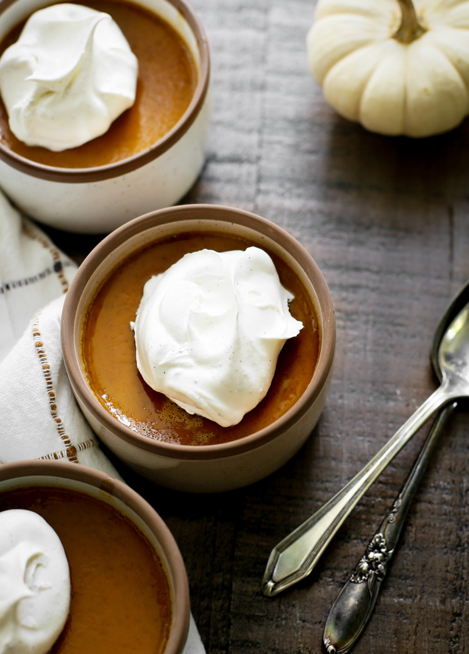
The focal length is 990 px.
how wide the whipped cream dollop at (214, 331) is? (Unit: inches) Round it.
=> Approximately 2 in.
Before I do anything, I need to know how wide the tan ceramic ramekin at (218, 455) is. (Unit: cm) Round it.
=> About 9 cm.
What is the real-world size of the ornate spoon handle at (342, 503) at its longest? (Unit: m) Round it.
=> Around 0.10 m, longest side.
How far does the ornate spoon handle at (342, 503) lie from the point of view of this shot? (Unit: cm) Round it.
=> Maybe 35 cm.
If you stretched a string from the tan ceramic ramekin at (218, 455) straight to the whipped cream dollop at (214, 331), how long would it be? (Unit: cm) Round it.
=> Just about 4 cm.
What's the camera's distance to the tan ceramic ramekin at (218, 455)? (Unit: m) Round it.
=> Roughly 0.31 m.
